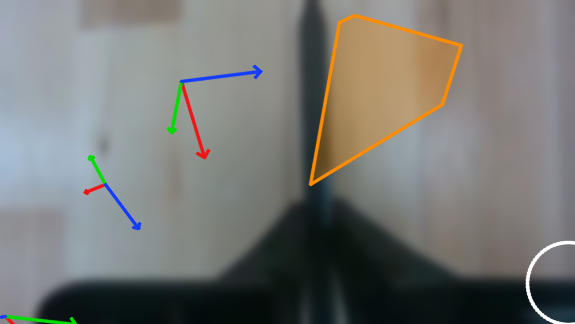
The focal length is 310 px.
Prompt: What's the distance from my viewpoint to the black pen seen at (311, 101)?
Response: 8.9 cm

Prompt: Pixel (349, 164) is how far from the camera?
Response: 9.1 cm

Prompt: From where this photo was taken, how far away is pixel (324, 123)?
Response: 8.8 cm

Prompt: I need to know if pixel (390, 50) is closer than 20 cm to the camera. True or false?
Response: True

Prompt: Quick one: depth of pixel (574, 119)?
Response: 8.4 cm

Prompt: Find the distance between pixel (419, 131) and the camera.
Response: 8.9 cm

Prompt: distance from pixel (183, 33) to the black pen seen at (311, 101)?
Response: 4.7 cm

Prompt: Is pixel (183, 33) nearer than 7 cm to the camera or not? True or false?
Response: False

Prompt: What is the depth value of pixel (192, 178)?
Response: 9.5 cm

